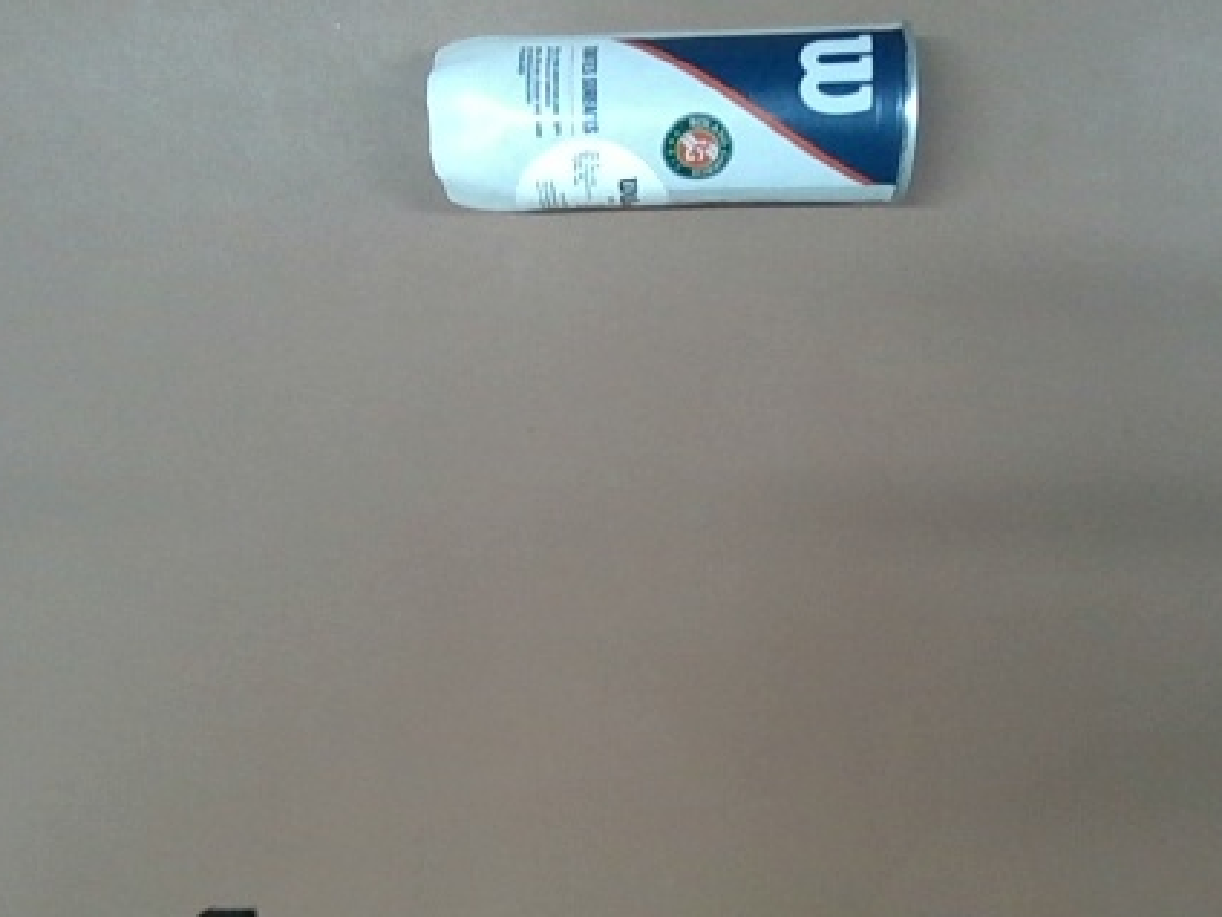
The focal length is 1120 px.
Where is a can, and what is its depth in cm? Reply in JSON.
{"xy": [554, 122], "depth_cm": 47.7}
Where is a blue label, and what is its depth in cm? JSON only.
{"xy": [831, 87], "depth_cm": 46.9}
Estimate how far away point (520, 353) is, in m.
0.585
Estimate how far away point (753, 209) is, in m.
0.556
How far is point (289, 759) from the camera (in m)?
0.673
